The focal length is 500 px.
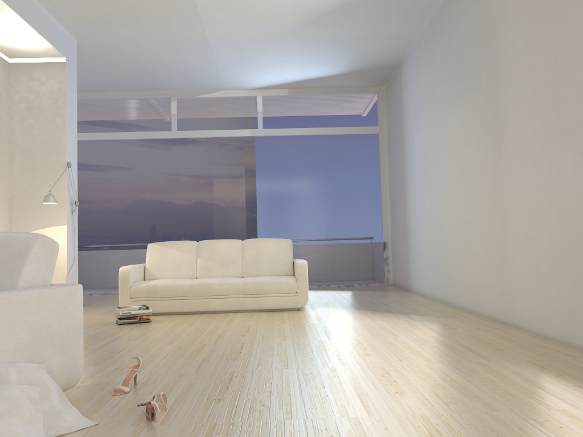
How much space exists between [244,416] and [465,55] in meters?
4.48

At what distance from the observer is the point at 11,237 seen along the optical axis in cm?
252

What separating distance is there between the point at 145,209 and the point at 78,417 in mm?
12110

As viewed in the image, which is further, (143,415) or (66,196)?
(66,196)

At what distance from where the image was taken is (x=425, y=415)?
2159mm

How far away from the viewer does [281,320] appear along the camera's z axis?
16.6 ft

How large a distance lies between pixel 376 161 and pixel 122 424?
7.55 meters

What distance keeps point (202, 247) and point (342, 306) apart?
1915mm

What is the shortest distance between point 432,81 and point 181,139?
9712mm

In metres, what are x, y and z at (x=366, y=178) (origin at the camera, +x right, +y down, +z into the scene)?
(1.36, -0.71, 9.09)

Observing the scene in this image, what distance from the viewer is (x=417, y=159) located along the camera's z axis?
716 centimetres

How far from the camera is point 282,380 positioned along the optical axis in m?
2.80

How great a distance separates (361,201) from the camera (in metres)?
9.06

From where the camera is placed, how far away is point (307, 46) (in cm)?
721

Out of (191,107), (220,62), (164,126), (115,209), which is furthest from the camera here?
(164,126)

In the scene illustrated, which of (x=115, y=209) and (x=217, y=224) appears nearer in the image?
(x=217, y=224)

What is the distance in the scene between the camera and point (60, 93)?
6418 millimetres

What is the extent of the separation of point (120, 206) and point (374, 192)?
291 inches

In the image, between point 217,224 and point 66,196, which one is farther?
point 217,224

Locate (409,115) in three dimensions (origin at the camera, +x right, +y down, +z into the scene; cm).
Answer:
(176, -153, 752)

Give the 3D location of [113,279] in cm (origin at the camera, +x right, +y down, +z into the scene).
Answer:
(-351, 120, 996)

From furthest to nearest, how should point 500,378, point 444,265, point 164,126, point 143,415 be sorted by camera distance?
1. point 164,126
2. point 444,265
3. point 500,378
4. point 143,415

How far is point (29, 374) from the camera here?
7.05 ft
